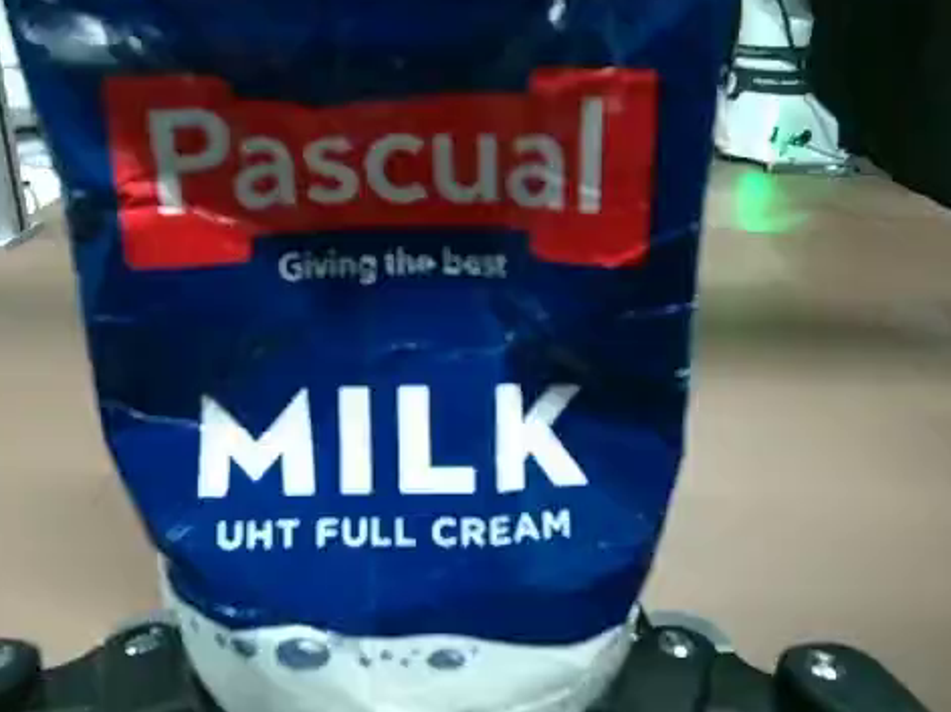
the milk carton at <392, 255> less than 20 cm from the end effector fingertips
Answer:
Yes
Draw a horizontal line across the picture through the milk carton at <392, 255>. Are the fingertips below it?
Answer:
Yes
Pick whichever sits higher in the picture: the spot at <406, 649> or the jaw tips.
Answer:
The jaw tips
